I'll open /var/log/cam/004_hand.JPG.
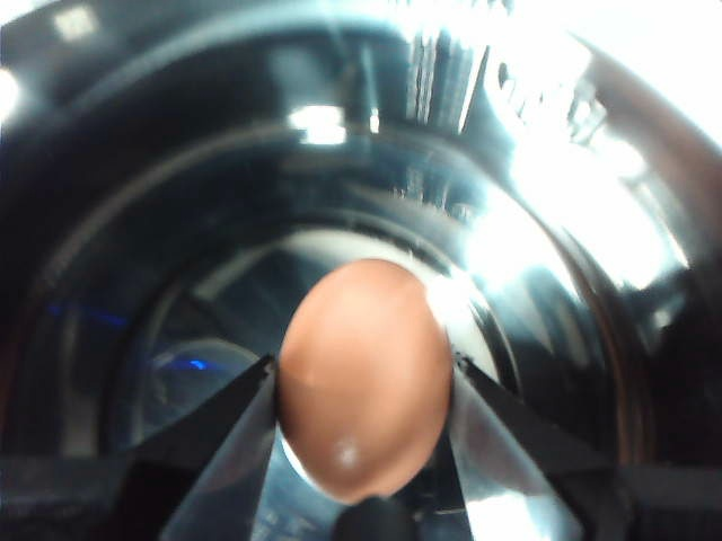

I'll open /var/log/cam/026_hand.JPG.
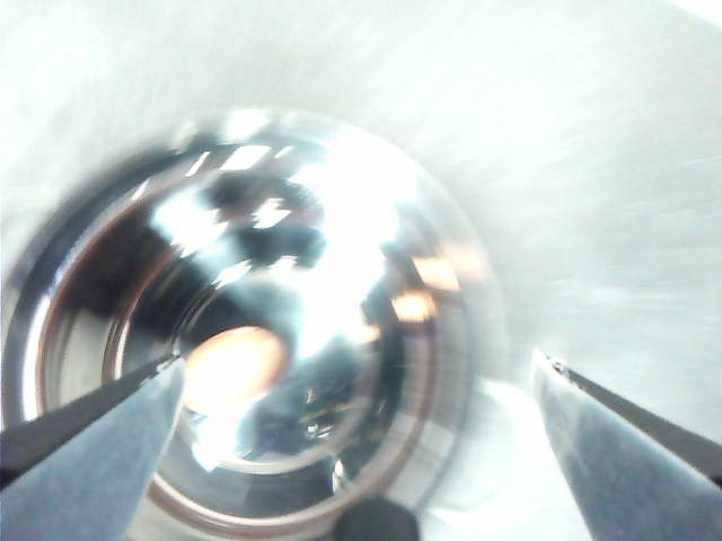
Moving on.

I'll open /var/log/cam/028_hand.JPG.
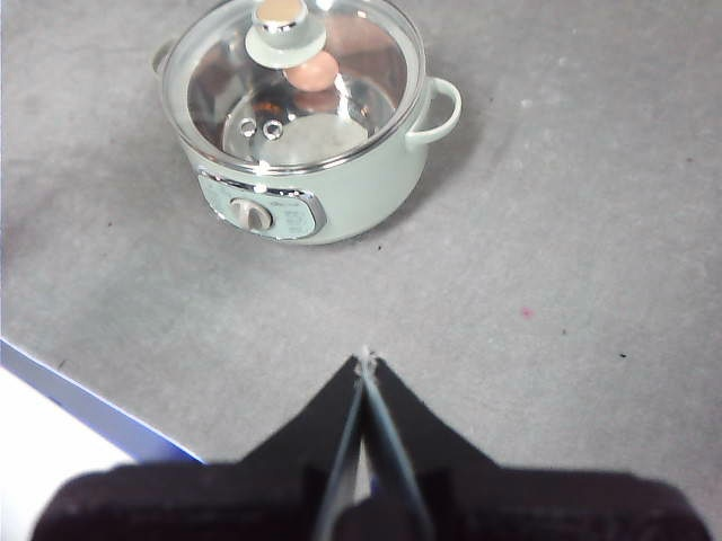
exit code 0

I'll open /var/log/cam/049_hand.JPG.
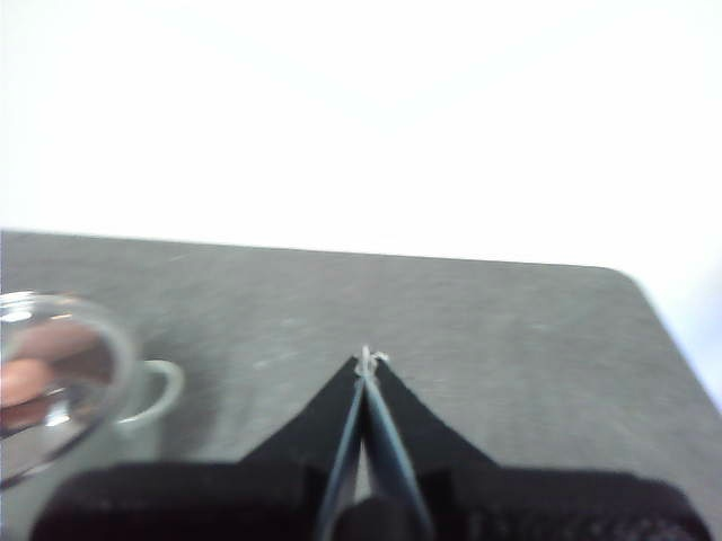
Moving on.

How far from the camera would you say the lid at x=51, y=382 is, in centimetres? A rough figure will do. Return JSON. {"result_cm": 50}
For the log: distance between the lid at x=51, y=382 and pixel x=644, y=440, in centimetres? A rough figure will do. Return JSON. {"result_cm": 62}
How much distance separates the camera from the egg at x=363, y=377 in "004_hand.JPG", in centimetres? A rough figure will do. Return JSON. {"result_cm": 11}
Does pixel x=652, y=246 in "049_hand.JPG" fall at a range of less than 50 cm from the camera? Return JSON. {"result": false}
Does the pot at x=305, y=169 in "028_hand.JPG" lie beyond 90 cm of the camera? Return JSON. {"result": false}
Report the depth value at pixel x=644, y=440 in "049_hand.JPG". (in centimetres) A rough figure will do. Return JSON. {"result_cm": 56}
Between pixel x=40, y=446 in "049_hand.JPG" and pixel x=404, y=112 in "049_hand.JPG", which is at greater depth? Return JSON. {"result": "pixel x=404, y=112 in \"049_hand.JPG\""}
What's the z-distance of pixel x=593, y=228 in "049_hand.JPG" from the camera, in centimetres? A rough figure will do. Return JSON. {"result_cm": 80}
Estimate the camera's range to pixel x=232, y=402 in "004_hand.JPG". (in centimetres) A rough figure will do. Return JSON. {"result_cm": 10}
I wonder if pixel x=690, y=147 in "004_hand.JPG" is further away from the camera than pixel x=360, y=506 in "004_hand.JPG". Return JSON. {"result": true}
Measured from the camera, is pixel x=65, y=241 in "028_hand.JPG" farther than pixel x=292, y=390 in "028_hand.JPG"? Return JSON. {"result": true}
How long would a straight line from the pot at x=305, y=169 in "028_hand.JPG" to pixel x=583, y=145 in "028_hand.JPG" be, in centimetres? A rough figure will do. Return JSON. {"result_cm": 33}
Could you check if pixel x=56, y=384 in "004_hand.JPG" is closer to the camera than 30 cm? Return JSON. {"result": true}
